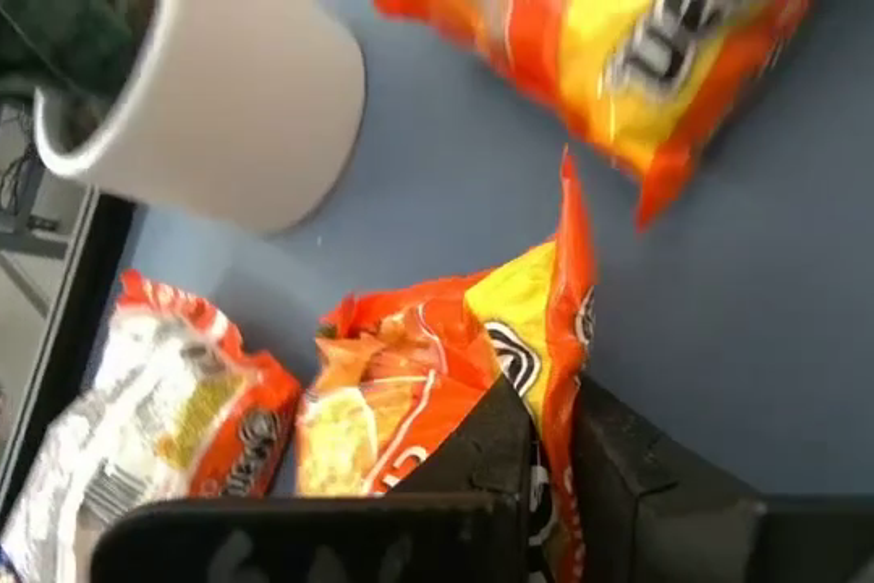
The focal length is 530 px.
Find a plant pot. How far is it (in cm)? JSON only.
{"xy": [217, 114], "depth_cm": 16.3}
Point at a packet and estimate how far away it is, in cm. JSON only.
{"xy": [395, 407], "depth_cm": 12.6}
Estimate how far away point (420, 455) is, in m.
0.11
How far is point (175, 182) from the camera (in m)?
0.17
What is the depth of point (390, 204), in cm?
17.9
